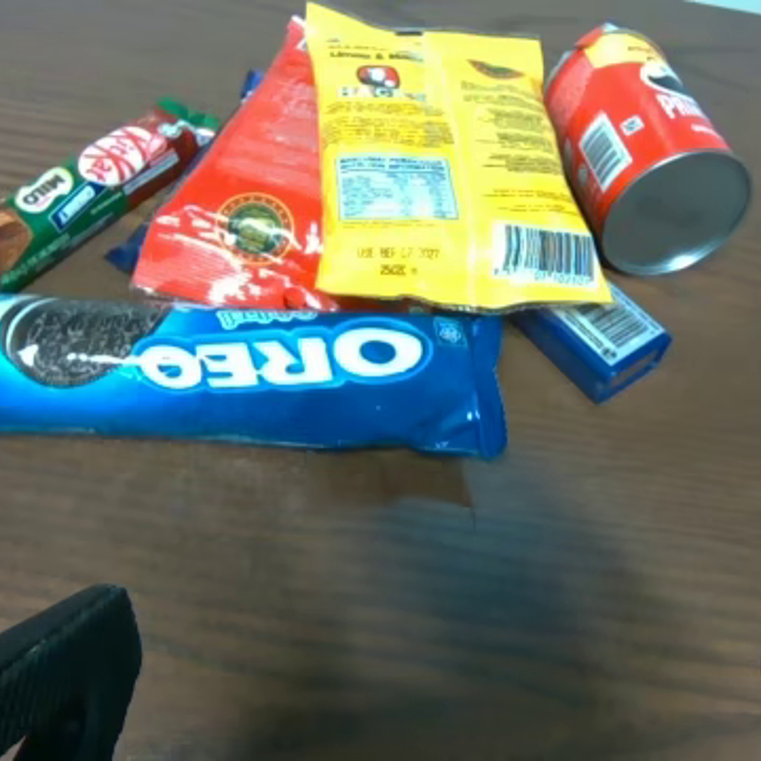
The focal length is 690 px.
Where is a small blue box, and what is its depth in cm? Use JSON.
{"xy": [599, 345], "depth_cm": 26.3}
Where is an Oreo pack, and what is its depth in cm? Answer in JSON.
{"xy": [208, 370], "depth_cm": 21.0}
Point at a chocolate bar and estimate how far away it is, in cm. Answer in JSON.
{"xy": [62, 195], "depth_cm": 27.2}
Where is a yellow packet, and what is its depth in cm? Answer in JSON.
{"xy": [432, 146], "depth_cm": 26.3}
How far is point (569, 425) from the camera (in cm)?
26.7
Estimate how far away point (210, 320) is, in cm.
21.9
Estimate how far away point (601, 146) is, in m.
0.298
